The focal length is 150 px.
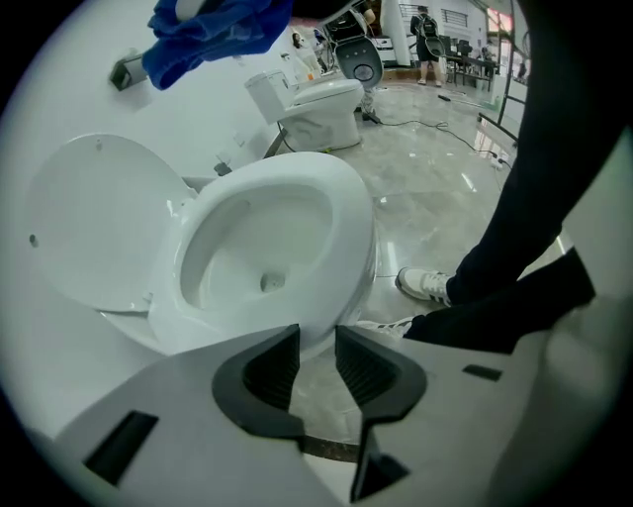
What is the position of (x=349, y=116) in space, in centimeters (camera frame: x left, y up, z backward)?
(-22.4, 91.5, -77.7)

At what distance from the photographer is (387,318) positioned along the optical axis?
0.466 m

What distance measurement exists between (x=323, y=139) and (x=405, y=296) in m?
1.114

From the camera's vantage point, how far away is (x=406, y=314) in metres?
0.449

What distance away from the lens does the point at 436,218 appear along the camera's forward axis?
54.6cm

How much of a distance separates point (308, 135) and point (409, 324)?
4.104ft

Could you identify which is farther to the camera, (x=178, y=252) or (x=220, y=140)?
(x=220, y=140)

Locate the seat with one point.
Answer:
(340, 214)

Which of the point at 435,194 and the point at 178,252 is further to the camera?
the point at 435,194

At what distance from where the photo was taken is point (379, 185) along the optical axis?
2.324 ft

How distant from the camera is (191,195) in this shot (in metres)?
0.308

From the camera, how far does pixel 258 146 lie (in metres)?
1.023

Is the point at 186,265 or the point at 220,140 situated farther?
the point at 220,140

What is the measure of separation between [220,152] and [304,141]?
0.605 meters

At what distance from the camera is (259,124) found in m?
0.990

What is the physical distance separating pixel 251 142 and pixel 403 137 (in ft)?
3.721

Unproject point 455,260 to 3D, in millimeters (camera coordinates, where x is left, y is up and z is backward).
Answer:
(-542, -29, -457)

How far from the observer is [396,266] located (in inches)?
20.85
